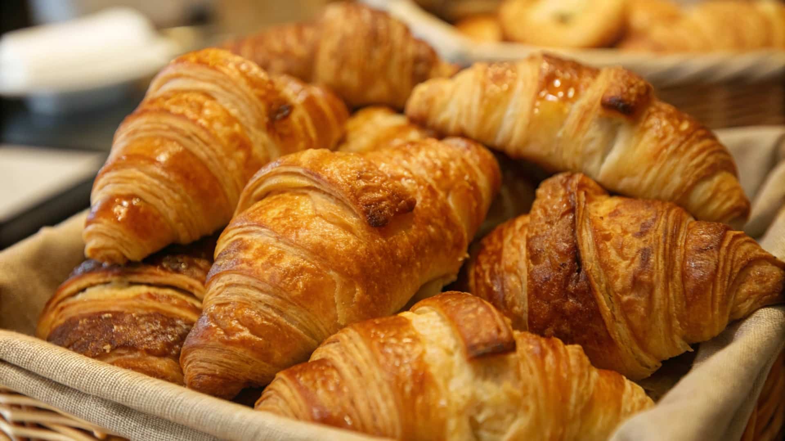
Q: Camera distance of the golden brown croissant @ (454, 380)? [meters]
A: Approximately 0.341 meters.
